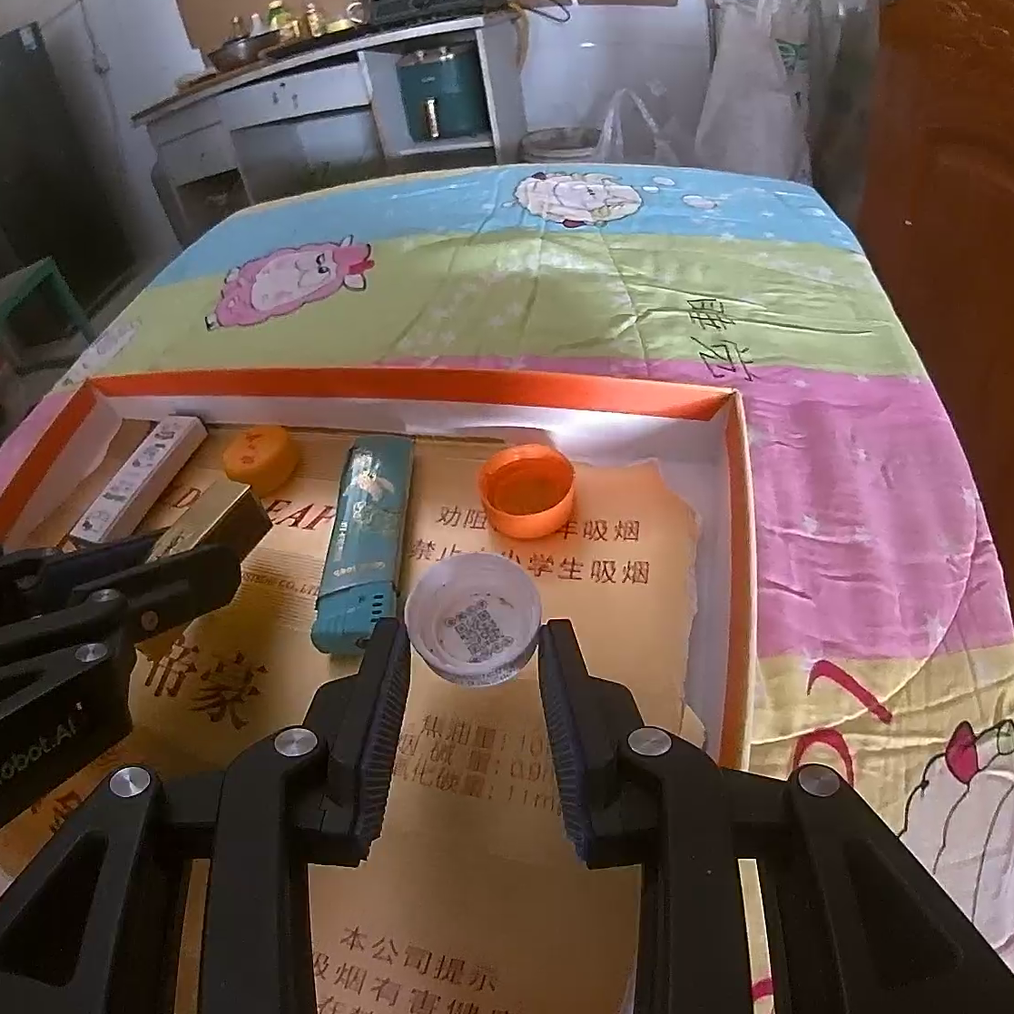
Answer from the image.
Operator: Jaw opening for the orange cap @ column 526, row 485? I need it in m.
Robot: roughly 0.029 meters
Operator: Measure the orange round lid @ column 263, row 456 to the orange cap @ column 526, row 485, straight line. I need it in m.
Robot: Straight line: 0.099 meters.
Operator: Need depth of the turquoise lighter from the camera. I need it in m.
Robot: Roughly 0.151 meters from the viewpoint.
